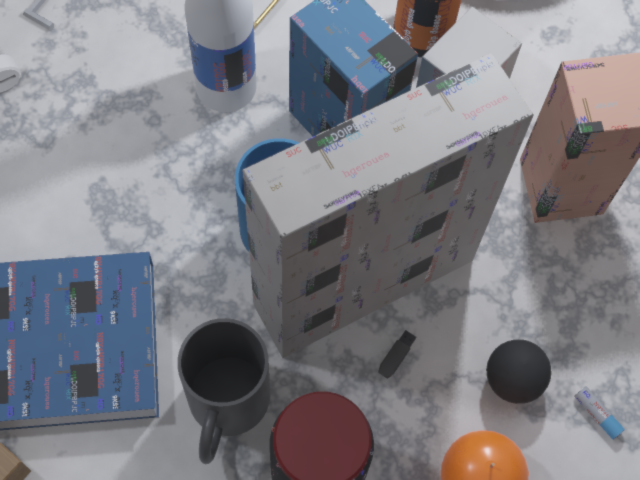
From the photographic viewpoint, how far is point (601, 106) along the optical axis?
930mm

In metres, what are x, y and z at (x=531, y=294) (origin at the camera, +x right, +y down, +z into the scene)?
(0.195, 0.050, 1.062)

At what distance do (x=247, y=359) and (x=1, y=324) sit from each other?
0.711 feet

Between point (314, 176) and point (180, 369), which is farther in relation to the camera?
point (180, 369)

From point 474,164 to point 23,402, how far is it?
1.431 feet

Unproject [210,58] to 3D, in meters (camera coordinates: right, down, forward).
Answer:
(-0.098, -0.163, 1.034)

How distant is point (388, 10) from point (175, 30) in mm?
217

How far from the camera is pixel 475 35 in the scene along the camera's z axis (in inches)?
41.39

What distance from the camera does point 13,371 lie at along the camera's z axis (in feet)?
3.24

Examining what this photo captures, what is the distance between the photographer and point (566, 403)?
1024 millimetres

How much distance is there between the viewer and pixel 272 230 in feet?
2.58

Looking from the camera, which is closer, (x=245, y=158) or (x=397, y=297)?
(x=245, y=158)

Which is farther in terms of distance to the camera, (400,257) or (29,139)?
(29,139)

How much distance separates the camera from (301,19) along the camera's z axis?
972 millimetres

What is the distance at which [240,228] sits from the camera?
3.440 ft

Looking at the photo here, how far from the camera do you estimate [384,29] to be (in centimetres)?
97.0

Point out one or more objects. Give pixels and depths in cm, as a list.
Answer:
- box (380, 202): 80.5 cm
- USB stick (396, 355): 102.9 cm

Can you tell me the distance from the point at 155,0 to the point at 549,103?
16.76 inches
